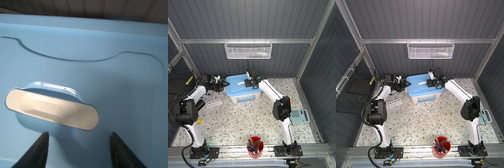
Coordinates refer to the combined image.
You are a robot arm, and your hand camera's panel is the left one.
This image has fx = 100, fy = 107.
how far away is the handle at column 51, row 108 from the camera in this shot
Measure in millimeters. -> 109
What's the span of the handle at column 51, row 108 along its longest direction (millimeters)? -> 113
